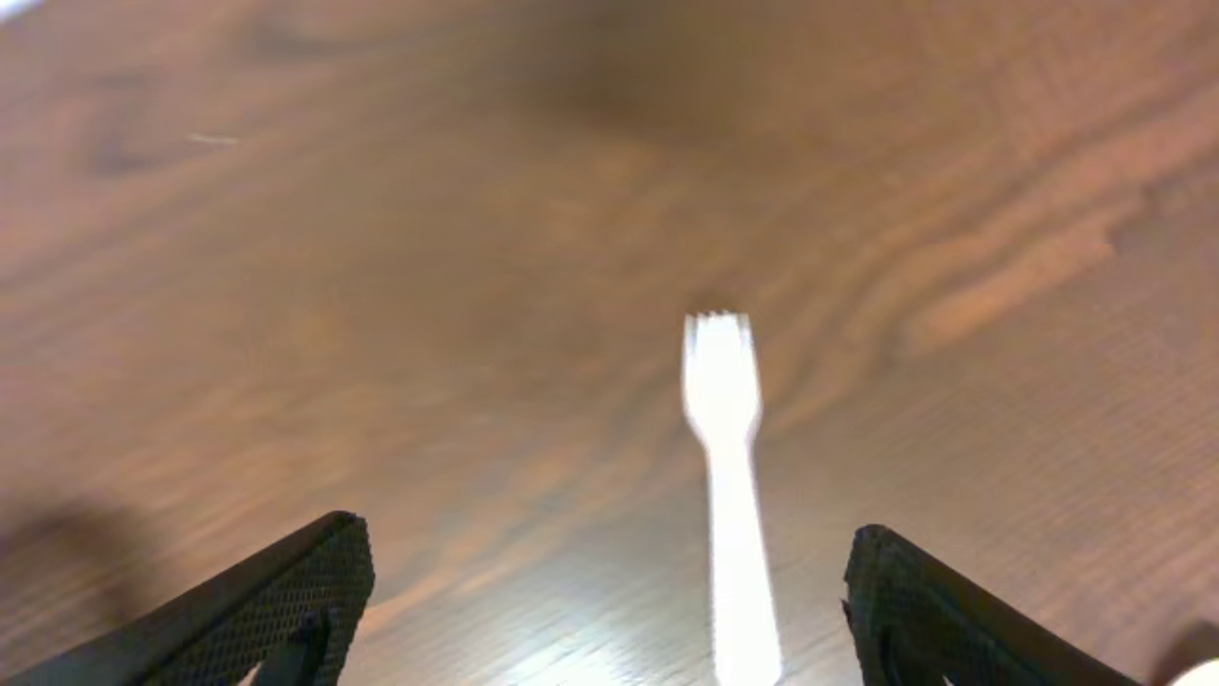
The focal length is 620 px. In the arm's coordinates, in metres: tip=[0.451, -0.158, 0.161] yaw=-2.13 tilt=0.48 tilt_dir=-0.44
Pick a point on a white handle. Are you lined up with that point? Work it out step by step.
White handle: pixel (743, 606)
Where the gripper would land: (630, 442)
Error right in the image ≈ 0.048 m
Error up in the image ≈ -0.068 m
Image right, in the arm's axes = (cos(yaw), sin(yaw)) = (cos(-2.13), sin(-2.13)) = (-0.531, -0.848)
Image up, in the arm's axes = (-sin(yaw), cos(yaw)) = (0.848, -0.531)
Move = error right * image right + error up * image up = 0.048 * (-0.531, -0.848) + (-0.068) * (0.848, -0.531) = (-0.083, -0.005) m
New position = tip + move = (0.451, -0.158) + (-0.083, -0.005) = (0.368, -0.163) m
Distance to move = sqrt((-0.083)^2 + (-0.005)^2) = 0.083 m
Lined up (within 0.02 m)? 0.083 >= 0.02, so no
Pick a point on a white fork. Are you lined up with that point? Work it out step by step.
White fork: pixel (720, 391)
Where the gripper would land: (630, 442)
Error right in the image ≈ 0.038 m
Error up in the image ≈ 0.022 m
Image right, in the arm's axes = (cos(yaw), sin(yaw)) = (cos(-2.13), sin(-2.13)) = (-0.531, -0.848)
Image up, in the arm's axes = (-sin(yaw), cos(yaw)) = (0.848, -0.531)
Move = error right * image right + error up * image up = 0.038 * (-0.531, -0.848) + 0.022 * (0.848, -0.531) = (-0.002, -0.044) m
New position = tip + move = (0.451, -0.158) + (-0.002, -0.044) = (0.449, -0.202) m
Distance to move = sqrt((-0.002)^2 + (-0.044)^2) = 0.044 m
Lined up (within 0.02 m)? 0.044 >= 0.02, so no
